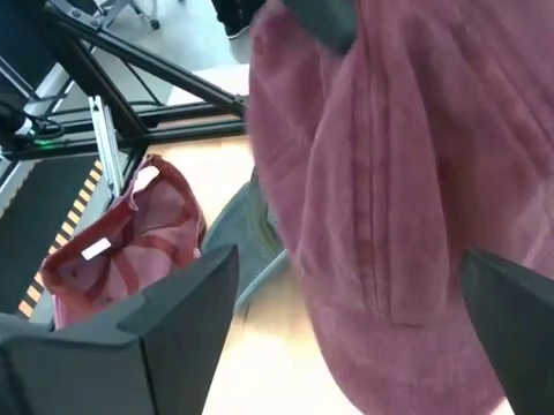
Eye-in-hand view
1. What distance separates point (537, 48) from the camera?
9.6 centimeters.
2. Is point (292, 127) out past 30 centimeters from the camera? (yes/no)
No.
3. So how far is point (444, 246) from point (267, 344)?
32.4 centimeters.
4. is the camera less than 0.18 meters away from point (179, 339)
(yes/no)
Yes.
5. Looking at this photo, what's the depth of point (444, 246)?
11.0 centimeters.
